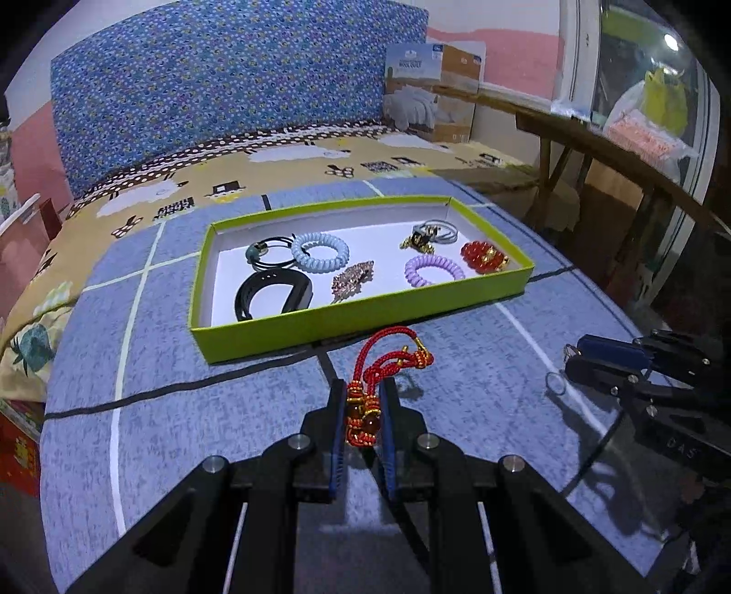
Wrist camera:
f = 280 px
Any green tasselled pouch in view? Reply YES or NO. NO.
